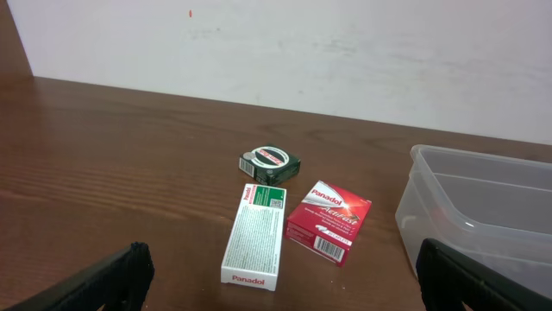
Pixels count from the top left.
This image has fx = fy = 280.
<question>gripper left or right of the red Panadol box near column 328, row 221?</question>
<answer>Left</answer>
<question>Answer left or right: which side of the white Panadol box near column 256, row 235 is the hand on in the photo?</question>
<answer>Right</answer>
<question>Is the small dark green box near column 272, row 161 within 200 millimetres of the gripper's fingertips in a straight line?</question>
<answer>No</answer>
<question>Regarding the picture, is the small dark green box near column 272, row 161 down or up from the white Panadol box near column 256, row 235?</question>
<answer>Up</answer>
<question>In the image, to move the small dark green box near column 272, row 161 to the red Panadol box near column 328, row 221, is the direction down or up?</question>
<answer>Down</answer>
